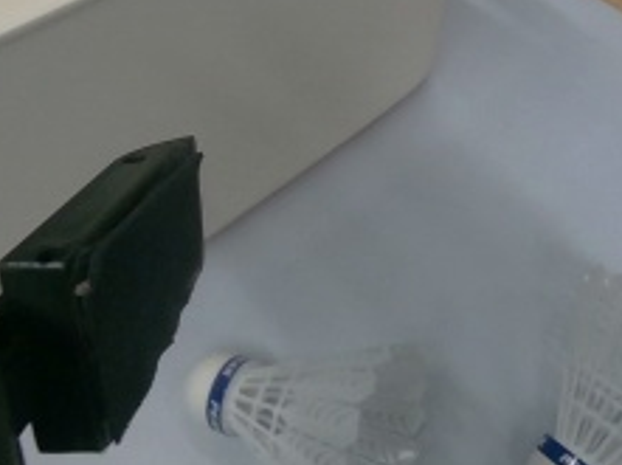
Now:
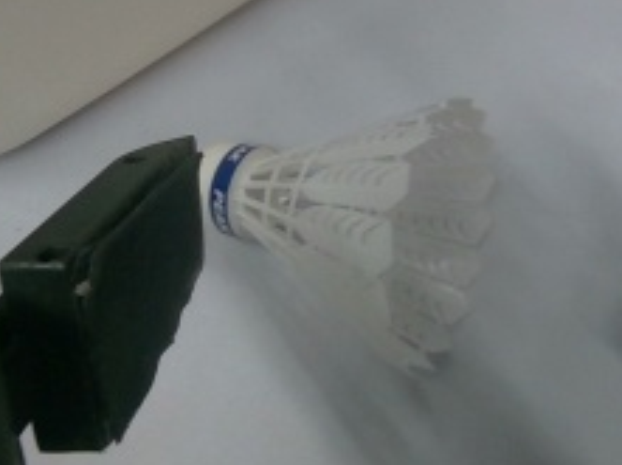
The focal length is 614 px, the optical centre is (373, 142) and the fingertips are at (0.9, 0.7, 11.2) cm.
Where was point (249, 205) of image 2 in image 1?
[237, 414]
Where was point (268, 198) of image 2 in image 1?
[255, 405]
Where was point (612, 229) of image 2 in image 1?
[518, 422]
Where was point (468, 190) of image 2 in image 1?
[409, 391]
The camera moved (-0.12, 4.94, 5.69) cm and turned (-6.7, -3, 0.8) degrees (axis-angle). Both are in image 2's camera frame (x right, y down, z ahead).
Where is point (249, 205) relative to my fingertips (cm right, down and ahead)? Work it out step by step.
Match in image 1: (237, 414)
Lens distortion: small
Corrected for the turn = (237, 414) rotated by (6.7, 3, -0.8) degrees = (279, 331)
Disparity in y = 331 - 205 = 126 px
Pixels from centre = 331 - 142 = 189 px
Depth = (focal length · move down - pixels from centre · move ahead) / disparity = (614 · 4.94 - 189 · 5.69) / 126 = (3033.16 - 1075.41) / 126 = 1957.75 / 126 = 15.5 cm
Right of the camera = (x - centre x) · depth / focal length = (249 - 373) · 15.5 / 614 = -3.1 cm
Down from the camera = (y - centre y) · depth / focal length = (205 - 142) · 15.5 / 614 = 1.6 cm
Offset = (right, down, depth) - fingertips = (-3.1, 1.6, 15.5) - (0.9, 0.7, 11.2) = (-4.0, 0.9, 4.3) cm
If I closed now, would that point be between the fingertips? no
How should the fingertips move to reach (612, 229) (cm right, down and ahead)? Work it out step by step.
Match in image 1: (518, 422)
Lens distortion: small
Corrected for the turn = (518, 422) rotated by (6.7, 3, -0.8) degrees = (548, 340)
Disparity in y = 340 - 229 = 111 px
Pixels from centre = 340 - 142 = 198 px
Depth = (focal length · move down - pixels from centre · move ahead) / disparity = (614 · 4.94 - 198 · 5.69) / 111 = (3033.16 - 1126.62) / 111 = 1906.54 / 111 = 17.2 cm
Right of the camera = (x - centre x) · depth / focal length = (612 - 373) · 17.2 / 614 = 6.7 cm
Down from the camera = (y - centre y) · depth / focal length = (229 - 142) · 17.2 / 614 = 2.4 cm
Offset = (right, down, depth) - fingertips = (6.7, 2.4, 17.2) - (0.9, 0.7, 11.2) = (5.8, 1.7, 6.0) cm
If I closed now, would that point be between the fingertips? no
